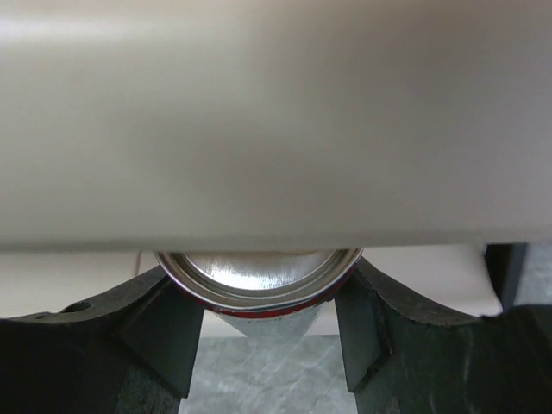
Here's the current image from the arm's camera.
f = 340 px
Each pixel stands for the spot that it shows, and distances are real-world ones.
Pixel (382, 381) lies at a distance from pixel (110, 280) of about 0.20 m.
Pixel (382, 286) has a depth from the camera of 0.09 m.
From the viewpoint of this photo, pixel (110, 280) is 0.22 m away.
